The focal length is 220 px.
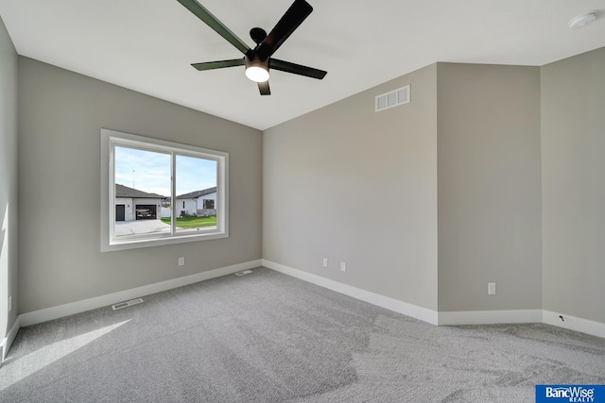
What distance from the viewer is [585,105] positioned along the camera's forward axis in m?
2.17

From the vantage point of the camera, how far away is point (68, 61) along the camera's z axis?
2.36 m

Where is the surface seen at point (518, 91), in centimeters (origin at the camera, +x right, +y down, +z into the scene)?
(235, -121, 239)

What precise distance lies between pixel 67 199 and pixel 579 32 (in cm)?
532

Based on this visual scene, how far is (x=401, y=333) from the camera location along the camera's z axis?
2.19m

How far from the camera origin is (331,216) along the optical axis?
11.1ft

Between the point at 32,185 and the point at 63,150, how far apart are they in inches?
18.3

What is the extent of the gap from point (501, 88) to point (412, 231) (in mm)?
1830

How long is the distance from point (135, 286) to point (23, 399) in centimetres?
160

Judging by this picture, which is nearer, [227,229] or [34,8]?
[34,8]

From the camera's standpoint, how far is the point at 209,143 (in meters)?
3.75

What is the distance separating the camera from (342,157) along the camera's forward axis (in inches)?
128

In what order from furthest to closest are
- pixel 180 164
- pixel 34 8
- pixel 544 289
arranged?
1. pixel 180 164
2. pixel 544 289
3. pixel 34 8

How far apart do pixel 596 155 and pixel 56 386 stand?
4.94 m

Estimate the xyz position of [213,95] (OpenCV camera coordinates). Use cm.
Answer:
(-125, -148, 308)

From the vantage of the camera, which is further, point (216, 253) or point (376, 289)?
point (216, 253)

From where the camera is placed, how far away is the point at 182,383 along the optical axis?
1589 millimetres

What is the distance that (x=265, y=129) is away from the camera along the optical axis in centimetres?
452

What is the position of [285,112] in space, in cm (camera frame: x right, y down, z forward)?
(-30, -150, 371)

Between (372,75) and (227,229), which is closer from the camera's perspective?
(372,75)

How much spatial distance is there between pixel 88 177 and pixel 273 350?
9.50 ft

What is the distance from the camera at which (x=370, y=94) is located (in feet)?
9.59

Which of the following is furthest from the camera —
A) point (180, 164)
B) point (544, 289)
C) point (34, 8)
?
point (180, 164)
